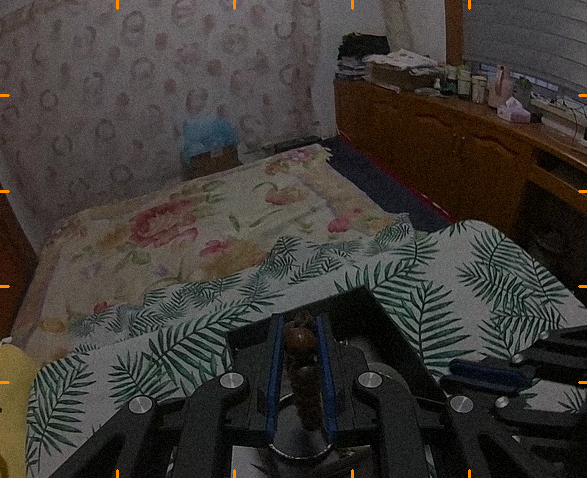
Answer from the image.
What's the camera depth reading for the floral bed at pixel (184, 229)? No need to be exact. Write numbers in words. nine hundred eighty-three millimetres
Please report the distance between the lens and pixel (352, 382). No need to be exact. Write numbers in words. seventy-five millimetres
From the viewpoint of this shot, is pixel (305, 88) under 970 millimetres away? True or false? false
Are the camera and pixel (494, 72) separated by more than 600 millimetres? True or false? true
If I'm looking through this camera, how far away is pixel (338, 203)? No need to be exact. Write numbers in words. one thousand eleven millimetres
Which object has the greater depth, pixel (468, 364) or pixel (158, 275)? pixel (158, 275)
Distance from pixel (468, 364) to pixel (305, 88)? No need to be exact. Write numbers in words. two thousand one hundred three millimetres
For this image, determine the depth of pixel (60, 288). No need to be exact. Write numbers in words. seven hundred thirty-two millimetres
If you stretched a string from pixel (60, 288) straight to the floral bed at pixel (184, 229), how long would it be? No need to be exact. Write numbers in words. four hundred eighty-nine millimetres
